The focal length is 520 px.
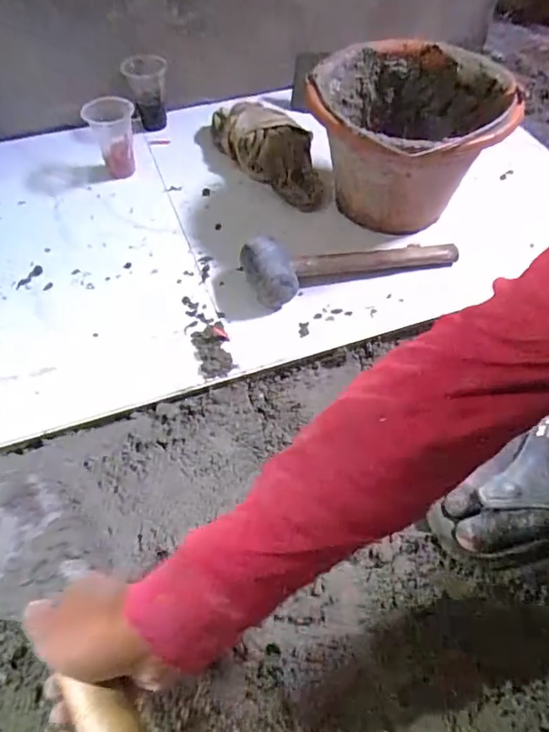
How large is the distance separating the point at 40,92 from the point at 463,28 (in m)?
0.82

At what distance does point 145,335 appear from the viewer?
612mm

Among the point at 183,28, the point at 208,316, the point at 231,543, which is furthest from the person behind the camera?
the point at 183,28

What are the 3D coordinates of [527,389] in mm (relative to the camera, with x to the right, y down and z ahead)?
(128, 12, 266)

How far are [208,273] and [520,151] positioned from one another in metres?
0.53

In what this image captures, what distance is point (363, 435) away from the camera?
0.929 ft

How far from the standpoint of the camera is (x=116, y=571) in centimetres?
45.5

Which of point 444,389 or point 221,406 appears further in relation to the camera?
point 221,406

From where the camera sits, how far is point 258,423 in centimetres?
56.8

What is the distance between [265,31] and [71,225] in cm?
51.9

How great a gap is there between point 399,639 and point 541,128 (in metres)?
0.88

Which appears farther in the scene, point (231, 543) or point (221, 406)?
point (221, 406)

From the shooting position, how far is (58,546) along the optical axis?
46.8cm

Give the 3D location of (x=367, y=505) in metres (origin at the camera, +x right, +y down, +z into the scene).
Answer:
(0.051, 0.076, 0.287)

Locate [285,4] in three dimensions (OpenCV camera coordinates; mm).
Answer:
(19, -600, 871)

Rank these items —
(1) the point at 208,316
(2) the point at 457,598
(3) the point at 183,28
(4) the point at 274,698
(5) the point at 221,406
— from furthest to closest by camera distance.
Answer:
(3) the point at 183,28, (1) the point at 208,316, (5) the point at 221,406, (2) the point at 457,598, (4) the point at 274,698

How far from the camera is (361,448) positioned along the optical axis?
284 mm

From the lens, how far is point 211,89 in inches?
40.75

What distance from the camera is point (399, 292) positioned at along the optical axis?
65.8 centimetres

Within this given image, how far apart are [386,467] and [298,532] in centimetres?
6.0

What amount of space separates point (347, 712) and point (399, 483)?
0.23 meters

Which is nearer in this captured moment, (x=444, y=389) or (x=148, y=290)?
(x=444, y=389)

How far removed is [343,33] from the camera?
39.99 inches
